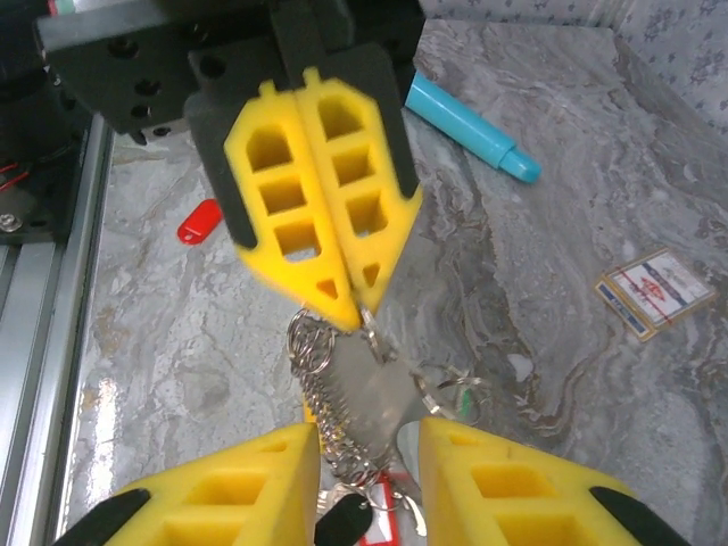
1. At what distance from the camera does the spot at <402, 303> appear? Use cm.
Its depth is about 33.9 centimetres.
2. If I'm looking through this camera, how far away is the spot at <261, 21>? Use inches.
I'd say 4.3 inches.
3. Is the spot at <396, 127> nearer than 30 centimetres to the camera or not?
Yes.
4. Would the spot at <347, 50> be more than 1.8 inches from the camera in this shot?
Yes.
